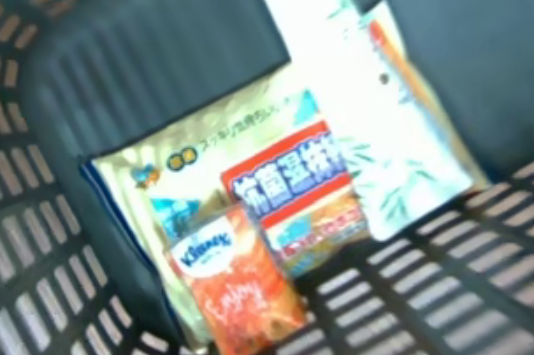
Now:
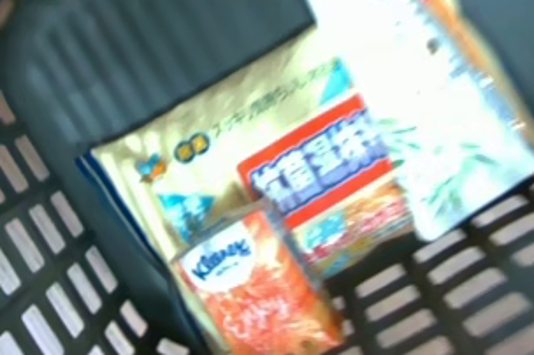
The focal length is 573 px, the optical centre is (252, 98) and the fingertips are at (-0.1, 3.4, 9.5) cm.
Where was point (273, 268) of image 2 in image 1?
[249, 257]
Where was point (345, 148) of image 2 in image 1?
[312, 162]
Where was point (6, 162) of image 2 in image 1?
[12, 165]
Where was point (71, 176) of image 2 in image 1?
[72, 182]
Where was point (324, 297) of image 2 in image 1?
[292, 287]
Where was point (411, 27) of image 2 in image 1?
[368, 62]
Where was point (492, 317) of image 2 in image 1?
[432, 297]
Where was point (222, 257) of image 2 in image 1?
[207, 247]
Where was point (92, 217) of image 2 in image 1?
[88, 220]
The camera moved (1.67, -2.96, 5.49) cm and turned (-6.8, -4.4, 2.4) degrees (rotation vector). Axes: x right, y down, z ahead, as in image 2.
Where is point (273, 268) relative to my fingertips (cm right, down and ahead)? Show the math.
Match in image 1: (249, 257)
Lens distortion: small
With the camera's turn undone = (249, 257) rotated by (6.8, 4.4, -2.4) degrees = (298, 185)
Disparity in y = 185 - 268 = -83 px
Pixels from centre = 185 - 98 = 87 px
Depth = (focal length · move down - pixels from centre · move ahead) / disparity = (573 · (-2.96) - 87 · 5.49) / (-83) = (-1696.08 - 477.63) / (-83) = -2173.71 / (-83) = 26.2 cm
Right of the camera = (x - centre x) · depth / focal length = (273 - 252) · 26.2 / 573 = 1.0 cm
Down from the camera = (y - centre y) · depth / focal length = (268 - 98) · 26.2 / 573 = 7.8 cm
From the fingertips = (right, down, depth) - fingertips = (1.0, 7.8, 26.2) - (-0.1, 3.4, 9.5) = (1.1, 4.4, 16.7) cm
Would closing now pinch that exact spot? no
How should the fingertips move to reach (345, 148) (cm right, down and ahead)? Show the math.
Match in image 1: (312, 162)
Lens distortion: small
With the camera's turn undone = (312, 162) rotated by (6.8, 4.4, -2.4) degrees = (358, 91)
Disparity in y = 91 - 148 = -57 px
Pixels from centre = 91 - 98 = -7 px
Depth = (focal length · move down - pixels from centre · move ahead) / disparity = (573 · (-2.96) - (-7) · 5.49) / (-57) = (-1696.08 - (-38.43)) / (-57) = -1657.65 / (-57) = 29.1 cm
Right of the camera = (x - centre x) · depth / focal length = (345 - 252) · 29.1 / 573 = 4.7 cm
Down from the camera = (y - centre y) · depth / focal length = (148 - 98) · 29.1 / 573 = 2.5 cm
From the fingertips = (right, down, depth) - fingertips = (4.7, 2.5, 29.1) - (-0.1, 3.4, 9.5) = (4.8, -0.9, 19.6) cm
Would closing now pinch that exact spot? no
